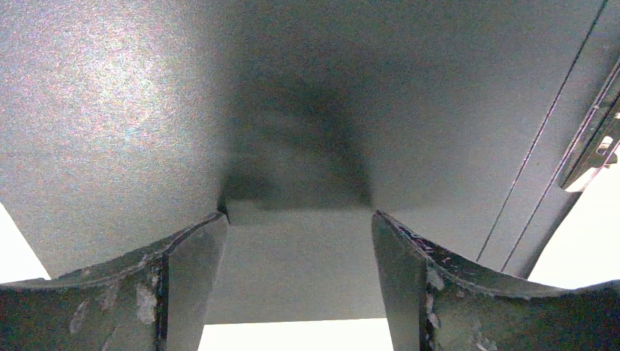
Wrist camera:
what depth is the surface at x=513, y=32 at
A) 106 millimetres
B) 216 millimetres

A

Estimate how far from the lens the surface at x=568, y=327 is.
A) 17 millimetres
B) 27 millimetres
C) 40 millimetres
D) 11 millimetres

C

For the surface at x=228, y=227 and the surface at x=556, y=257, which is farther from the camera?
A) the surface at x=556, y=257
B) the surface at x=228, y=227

A

